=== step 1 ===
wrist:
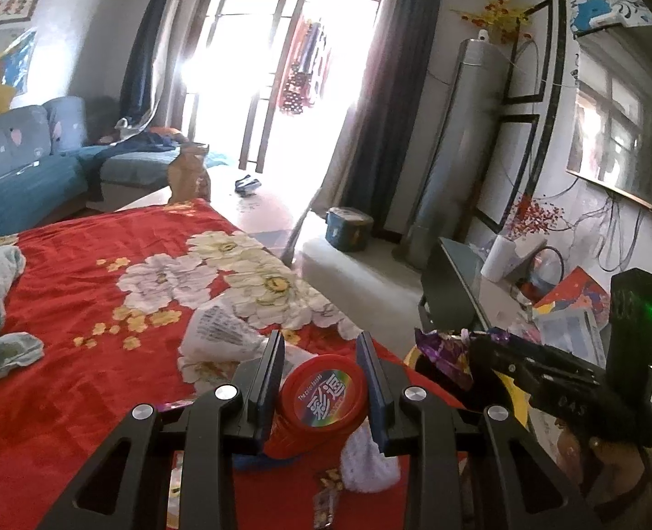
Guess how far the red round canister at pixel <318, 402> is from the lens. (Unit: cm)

Roughly 8.4 cm

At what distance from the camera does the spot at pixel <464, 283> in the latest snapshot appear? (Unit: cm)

Roughly 101.4 cm

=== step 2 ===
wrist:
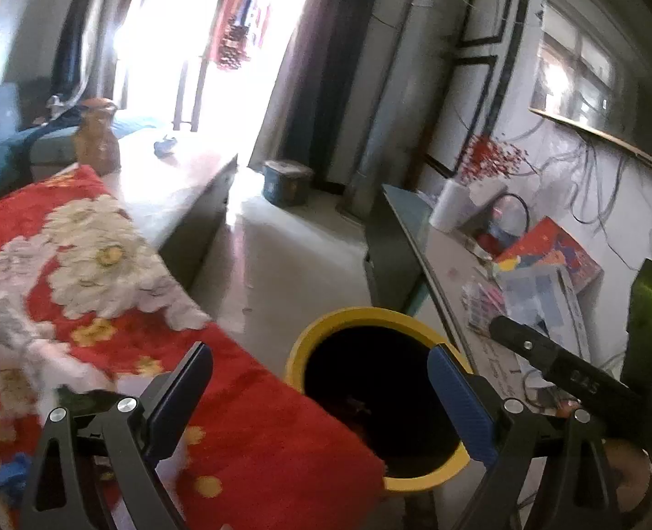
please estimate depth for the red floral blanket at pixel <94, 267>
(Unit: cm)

Roughly 24.2 cm

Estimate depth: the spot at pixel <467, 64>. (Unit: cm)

Roughly 123.8 cm

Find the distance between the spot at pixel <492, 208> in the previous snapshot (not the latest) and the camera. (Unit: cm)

Roughly 160.0 cm

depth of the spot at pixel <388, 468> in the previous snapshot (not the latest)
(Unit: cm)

Roughly 18.7 cm

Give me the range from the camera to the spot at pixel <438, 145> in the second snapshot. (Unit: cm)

Roughly 158.8 cm

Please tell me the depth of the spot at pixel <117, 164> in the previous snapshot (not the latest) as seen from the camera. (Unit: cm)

Roughly 142.9 cm

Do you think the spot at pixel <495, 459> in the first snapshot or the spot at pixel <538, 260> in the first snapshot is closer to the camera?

The spot at pixel <495, 459> in the first snapshot

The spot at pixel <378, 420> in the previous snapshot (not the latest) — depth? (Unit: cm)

Roughly 7.1 cm

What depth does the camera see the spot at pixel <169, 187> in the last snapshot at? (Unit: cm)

Roughly 77.1 cm

